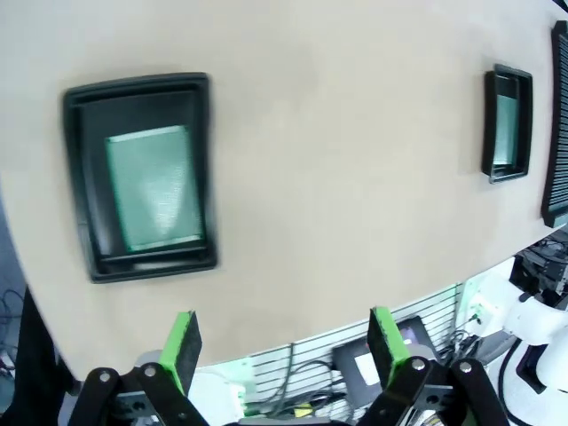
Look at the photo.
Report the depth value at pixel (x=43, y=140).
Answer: Pixel (x=43, y=140) lies at roughly 24.3 cm from the camera.
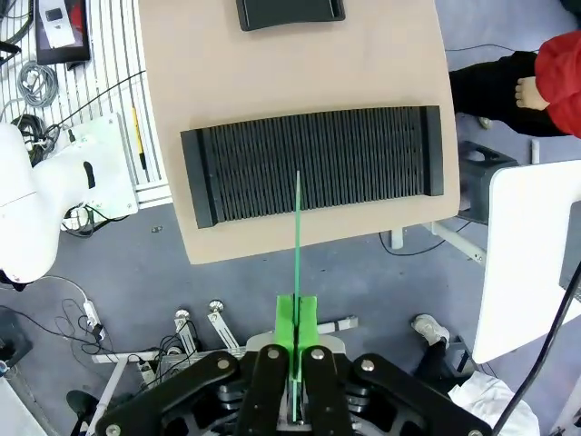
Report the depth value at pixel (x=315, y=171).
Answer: Pixel (x=315, y=171) lies at roughly 59.2 cm from the camera.
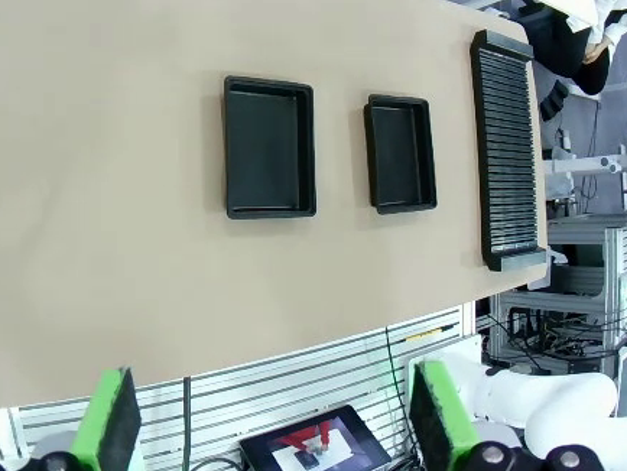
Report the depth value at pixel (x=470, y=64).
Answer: Pixel (x=470, y=64) lies at roughly 98.4 cm from the camera.
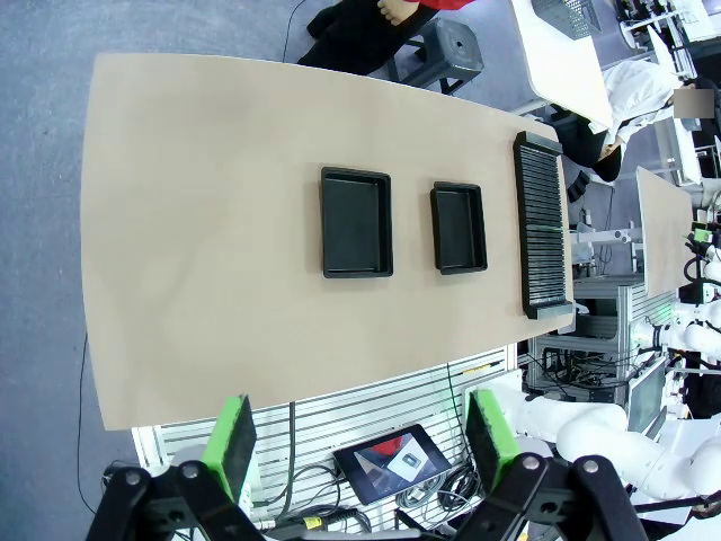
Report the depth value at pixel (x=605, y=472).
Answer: Pixel (x=605, y=472) lies at roughly 8.7 cm from the camera.
